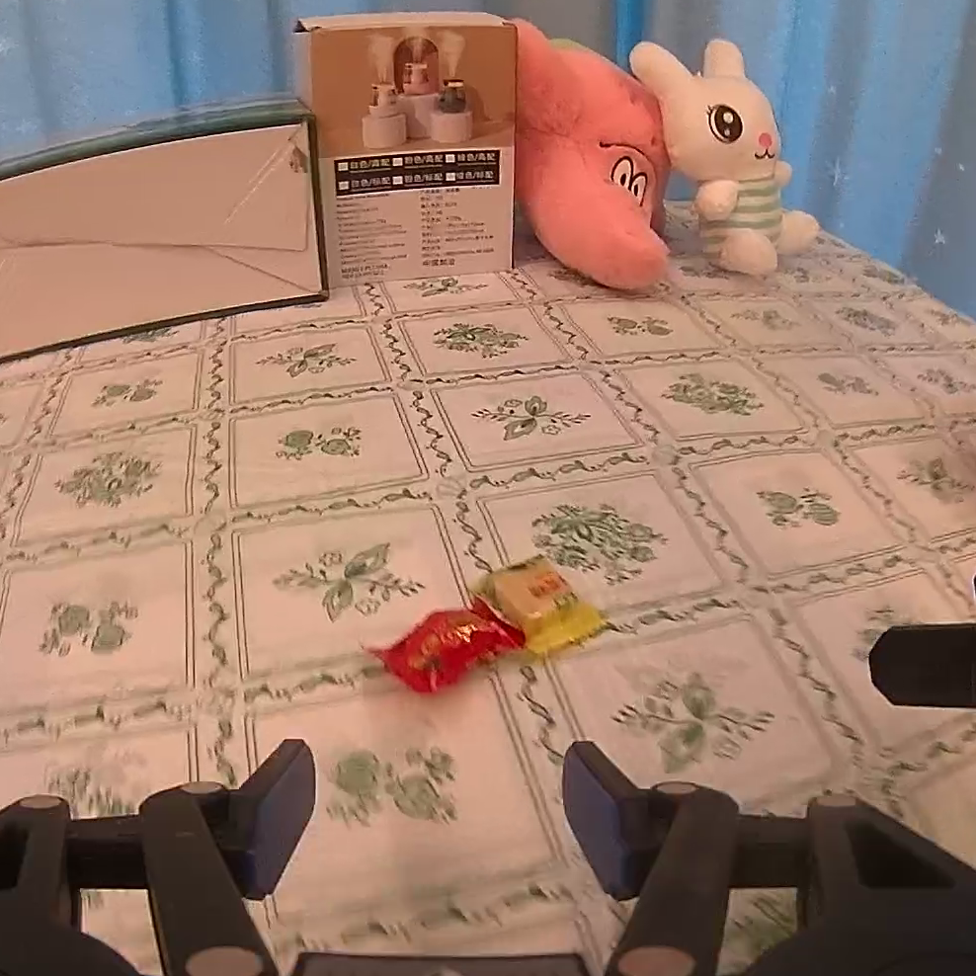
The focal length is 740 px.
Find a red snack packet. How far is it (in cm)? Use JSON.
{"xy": [451, 640], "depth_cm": 23.4}
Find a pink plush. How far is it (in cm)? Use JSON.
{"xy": [589, 131], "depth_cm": 44.9}
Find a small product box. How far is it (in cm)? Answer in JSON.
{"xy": [408, 96], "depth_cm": 39.4}
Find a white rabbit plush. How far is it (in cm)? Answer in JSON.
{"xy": [720, 131], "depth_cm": 42.7}
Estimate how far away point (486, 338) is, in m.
0.412
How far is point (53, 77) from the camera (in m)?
0.573
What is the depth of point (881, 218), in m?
0.721
